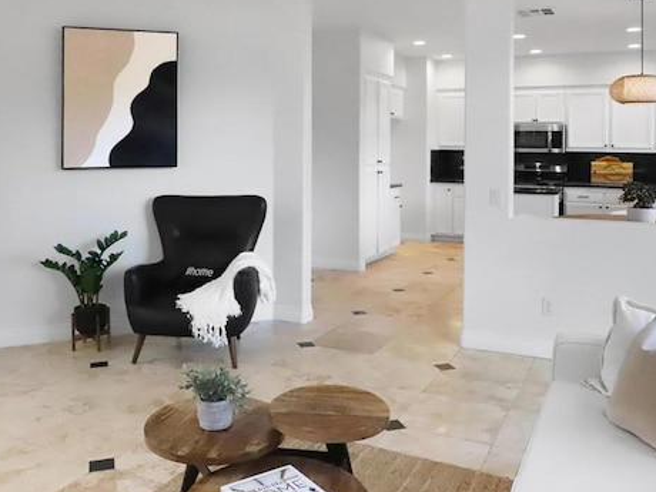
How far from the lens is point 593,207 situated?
9050 millimetres

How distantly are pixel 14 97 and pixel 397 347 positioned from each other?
120 inches

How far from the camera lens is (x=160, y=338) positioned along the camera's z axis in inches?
200

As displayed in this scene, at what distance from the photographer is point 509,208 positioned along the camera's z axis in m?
4.73

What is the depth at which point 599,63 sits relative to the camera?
30.3ft

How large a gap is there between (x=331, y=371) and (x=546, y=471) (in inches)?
95.3

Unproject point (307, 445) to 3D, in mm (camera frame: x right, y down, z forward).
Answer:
(-94, 909, 3302)

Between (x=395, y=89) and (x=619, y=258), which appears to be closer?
(x=619, y=258)

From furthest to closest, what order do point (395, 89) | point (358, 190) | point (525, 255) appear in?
point (395, 89) → point (358, 190) → point (525, 255)

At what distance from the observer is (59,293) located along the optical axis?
5066 millimetres

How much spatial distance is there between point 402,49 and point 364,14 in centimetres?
233

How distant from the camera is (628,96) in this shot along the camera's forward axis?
6763 mm

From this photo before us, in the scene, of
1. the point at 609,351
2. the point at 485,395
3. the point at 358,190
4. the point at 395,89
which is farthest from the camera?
the point at 395,89

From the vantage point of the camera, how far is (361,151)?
7897 mm

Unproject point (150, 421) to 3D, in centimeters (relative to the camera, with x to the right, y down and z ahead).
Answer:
(-60, 60, 245)

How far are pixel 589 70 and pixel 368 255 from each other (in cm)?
376

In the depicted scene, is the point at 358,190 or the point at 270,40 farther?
the point at 358,190

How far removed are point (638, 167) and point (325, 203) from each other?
4188mm

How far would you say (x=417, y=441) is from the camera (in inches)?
131

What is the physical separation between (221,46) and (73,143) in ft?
4.31

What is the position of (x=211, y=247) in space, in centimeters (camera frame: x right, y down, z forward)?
(-80, 1, 503)

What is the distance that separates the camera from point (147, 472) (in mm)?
2951

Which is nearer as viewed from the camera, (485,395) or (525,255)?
(485,395)
